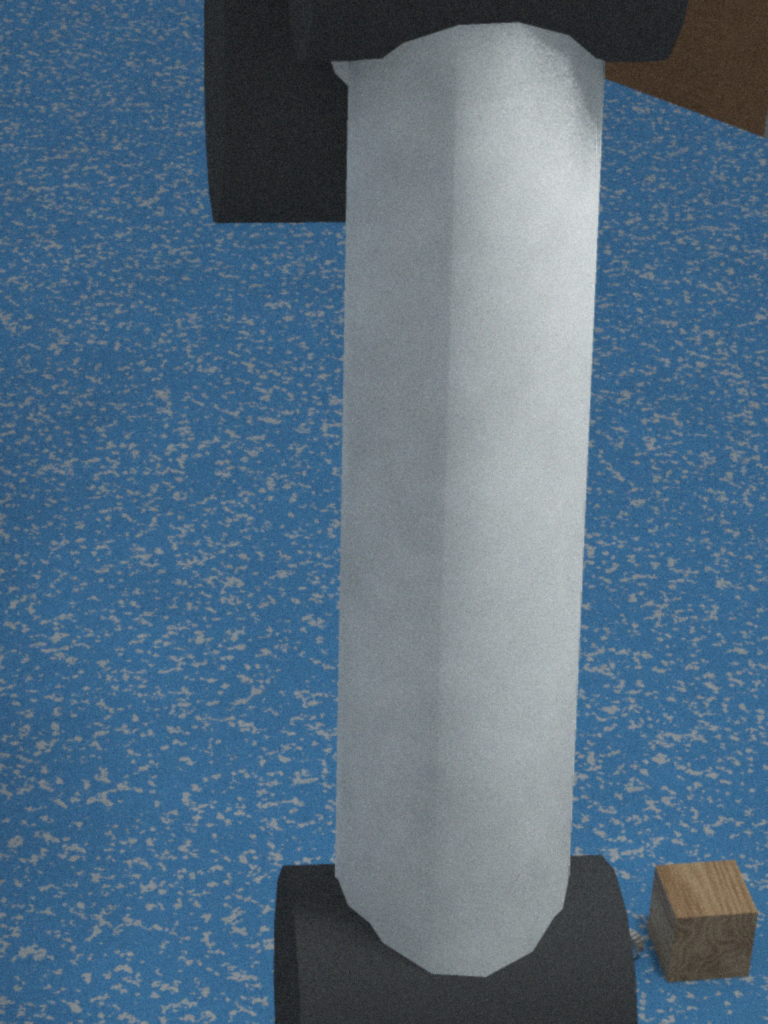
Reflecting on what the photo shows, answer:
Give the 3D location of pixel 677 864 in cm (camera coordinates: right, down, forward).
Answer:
(12.4, 14.9, 124.2)

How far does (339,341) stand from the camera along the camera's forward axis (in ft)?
5.572

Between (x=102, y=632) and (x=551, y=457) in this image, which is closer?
(x=551, y=457)

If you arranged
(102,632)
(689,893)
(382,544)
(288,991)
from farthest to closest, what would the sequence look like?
1. (102,632)
2. (689,893)
3. (288,991)
4. (382,544)

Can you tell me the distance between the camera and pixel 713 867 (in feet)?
4.075

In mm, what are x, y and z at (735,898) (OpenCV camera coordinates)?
(147, 161, 1225)

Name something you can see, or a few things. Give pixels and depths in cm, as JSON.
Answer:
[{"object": "cube", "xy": [702, 921], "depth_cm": 121.6}]

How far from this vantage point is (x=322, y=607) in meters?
1.460

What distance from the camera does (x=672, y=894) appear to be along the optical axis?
4.019 ft

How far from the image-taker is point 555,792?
0.959m

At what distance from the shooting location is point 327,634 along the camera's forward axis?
1.440m

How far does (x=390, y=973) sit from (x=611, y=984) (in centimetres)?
7.3

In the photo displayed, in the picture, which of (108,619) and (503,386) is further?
(108,619)

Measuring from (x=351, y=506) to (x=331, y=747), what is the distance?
43.8 centimetres

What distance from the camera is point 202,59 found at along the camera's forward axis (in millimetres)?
2040

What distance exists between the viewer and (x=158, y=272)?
1761 millimetres

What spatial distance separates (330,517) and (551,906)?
581 millimetres

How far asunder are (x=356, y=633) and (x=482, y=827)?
0.074 metres
